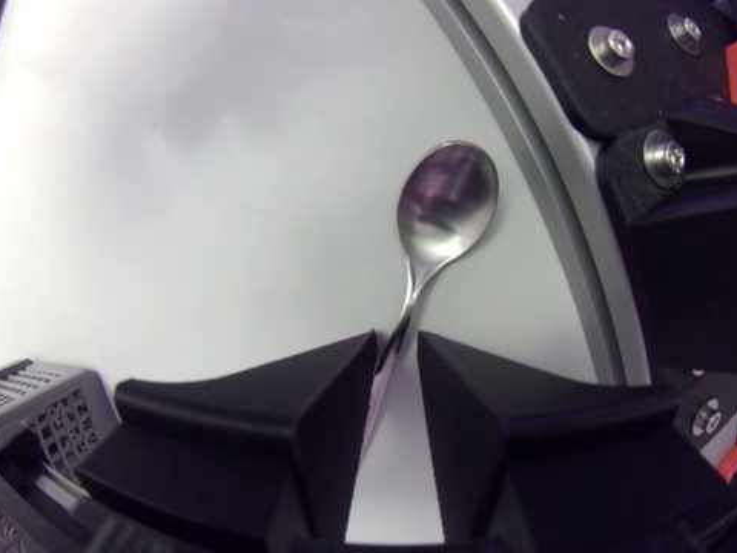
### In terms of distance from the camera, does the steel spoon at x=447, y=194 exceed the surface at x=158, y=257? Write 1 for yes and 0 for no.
0

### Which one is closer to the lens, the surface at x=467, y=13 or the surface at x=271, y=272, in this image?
In this photo, of the surface at x=467, y=13 and the surface at x=271, y=272, the one closer to the camera is the surface at x=467, y=13.

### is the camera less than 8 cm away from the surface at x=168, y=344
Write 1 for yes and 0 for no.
0

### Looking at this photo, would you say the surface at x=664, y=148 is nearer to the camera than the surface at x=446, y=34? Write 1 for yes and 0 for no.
1

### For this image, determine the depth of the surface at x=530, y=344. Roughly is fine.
The depth of the surface at x=530, y=344 is 12 cm.

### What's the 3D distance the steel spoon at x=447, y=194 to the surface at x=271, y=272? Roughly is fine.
The straight-line distance between the steel spoon at x=447, y=194 and the surface at x=271, y=272 is 6 cm.

